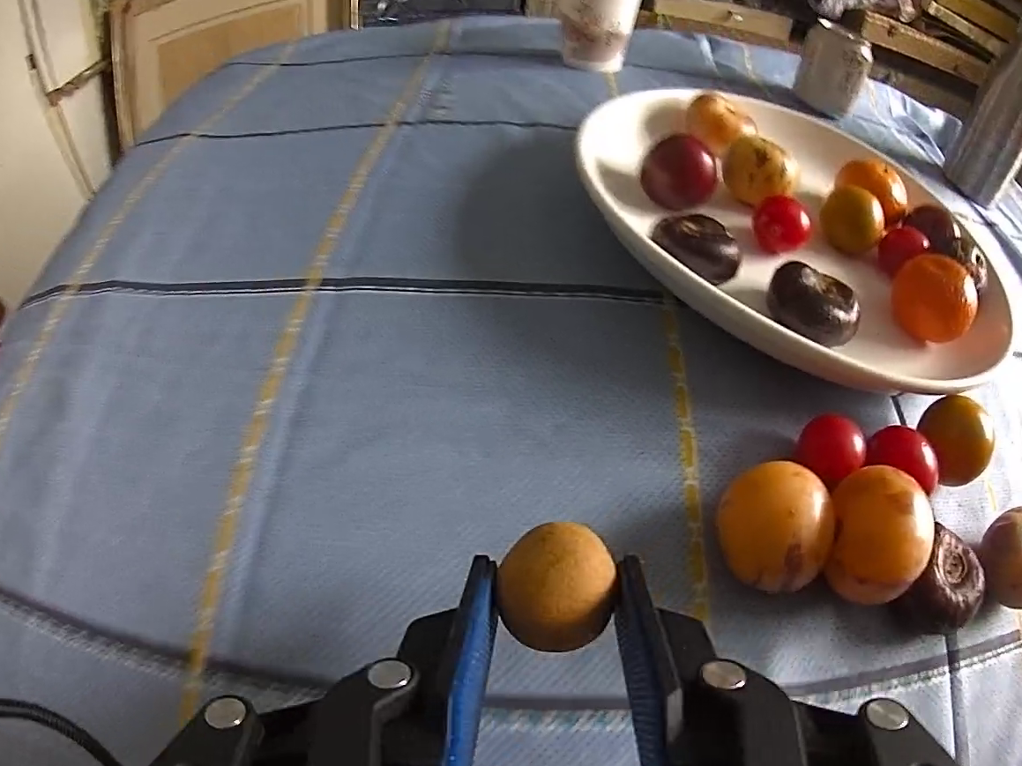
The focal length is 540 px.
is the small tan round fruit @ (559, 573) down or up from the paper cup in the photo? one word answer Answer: Down
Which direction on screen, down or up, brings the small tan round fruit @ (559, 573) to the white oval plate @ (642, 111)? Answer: Up
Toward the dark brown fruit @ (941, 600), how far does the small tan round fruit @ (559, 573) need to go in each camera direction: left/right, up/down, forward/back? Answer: Right: 0.130 m / down: 0.028 m / forward: 0.037 m
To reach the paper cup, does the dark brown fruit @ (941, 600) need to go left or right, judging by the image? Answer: Left
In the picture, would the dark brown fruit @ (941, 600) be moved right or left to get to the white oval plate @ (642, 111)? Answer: Left
